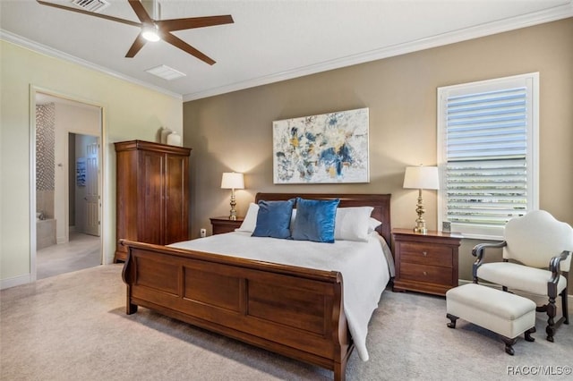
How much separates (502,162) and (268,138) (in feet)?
10.3

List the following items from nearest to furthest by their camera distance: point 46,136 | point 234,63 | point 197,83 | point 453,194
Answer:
1. point 453,194
2. point 234,63
3. point 197,83
4. point 46,136

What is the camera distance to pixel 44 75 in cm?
368

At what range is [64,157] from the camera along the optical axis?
6.27m

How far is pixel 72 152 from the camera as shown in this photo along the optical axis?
24.3 ft

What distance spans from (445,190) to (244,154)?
3111mm

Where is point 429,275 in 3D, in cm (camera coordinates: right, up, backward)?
(157, -94, -308)

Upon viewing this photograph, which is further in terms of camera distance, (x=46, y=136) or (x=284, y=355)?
(x=46, y=136)

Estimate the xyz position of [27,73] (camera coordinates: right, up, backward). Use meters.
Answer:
(-3.27, 1.47, -3.53)

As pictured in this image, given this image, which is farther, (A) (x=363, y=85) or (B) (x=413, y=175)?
(A) (x=363, y=85)

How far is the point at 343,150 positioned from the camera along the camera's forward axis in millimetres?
3922

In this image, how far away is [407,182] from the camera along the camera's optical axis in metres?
3.26

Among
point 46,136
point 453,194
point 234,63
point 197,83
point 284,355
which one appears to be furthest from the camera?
point 46,136

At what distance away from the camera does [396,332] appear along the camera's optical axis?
2.36m

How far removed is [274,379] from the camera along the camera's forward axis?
1.77 m

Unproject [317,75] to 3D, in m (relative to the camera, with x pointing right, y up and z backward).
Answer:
(0.46, 1.71, -4.16)

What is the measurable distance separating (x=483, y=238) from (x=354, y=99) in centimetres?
233

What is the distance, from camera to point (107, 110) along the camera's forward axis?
14.5 ft

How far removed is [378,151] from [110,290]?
3.74 metres

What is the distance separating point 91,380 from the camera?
1.77 metres

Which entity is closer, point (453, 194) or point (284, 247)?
point (284, 247)

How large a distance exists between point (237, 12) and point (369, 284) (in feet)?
9.61

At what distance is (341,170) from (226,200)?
7.42ft
